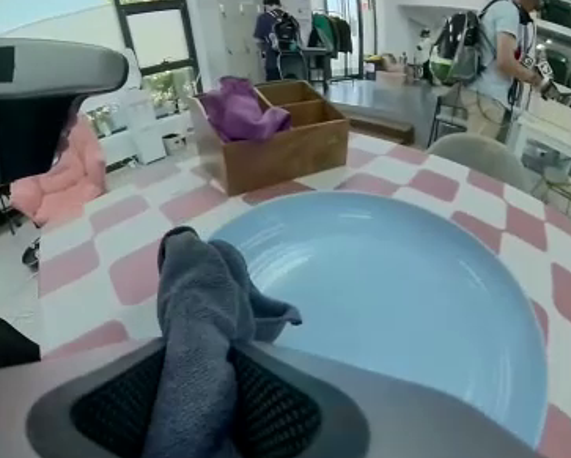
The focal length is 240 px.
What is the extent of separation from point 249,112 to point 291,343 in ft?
0.765

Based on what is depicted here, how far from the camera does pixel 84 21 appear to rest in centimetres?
156.2

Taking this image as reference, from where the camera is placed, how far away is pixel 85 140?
3.815 feet

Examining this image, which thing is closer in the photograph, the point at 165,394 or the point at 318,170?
the point at 165,394

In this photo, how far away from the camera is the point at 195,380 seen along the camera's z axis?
7.5cm

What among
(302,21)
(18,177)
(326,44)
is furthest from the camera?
(326,44)

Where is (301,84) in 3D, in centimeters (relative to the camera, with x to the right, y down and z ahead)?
(3.9, -24.2, 37.8)

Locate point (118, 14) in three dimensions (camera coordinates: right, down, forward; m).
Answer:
(-1.788, -2.704, 1.799)

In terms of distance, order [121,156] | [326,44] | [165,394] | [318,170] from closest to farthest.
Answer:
[165,394] → [318,170] → [121,156] → [326,44]

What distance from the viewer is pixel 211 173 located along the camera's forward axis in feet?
1.160

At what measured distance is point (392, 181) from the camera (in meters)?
0.341

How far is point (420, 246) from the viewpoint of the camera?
0.219 metres

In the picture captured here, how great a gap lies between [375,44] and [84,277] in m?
8.191

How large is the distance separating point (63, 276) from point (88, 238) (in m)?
0.065

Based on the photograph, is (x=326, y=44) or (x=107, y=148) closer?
(x=107, y=148)

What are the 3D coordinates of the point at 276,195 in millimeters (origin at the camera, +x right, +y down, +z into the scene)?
(-11, -42, 308)

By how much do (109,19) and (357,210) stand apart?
142.56 inches

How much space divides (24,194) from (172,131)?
216.7 centimetres

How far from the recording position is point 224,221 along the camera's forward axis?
0.855 feet

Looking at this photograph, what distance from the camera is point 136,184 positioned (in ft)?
1.094

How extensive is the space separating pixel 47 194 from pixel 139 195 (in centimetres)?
148.6

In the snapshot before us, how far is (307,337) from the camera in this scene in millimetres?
158

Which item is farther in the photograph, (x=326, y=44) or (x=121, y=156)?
(x=326, y=44)
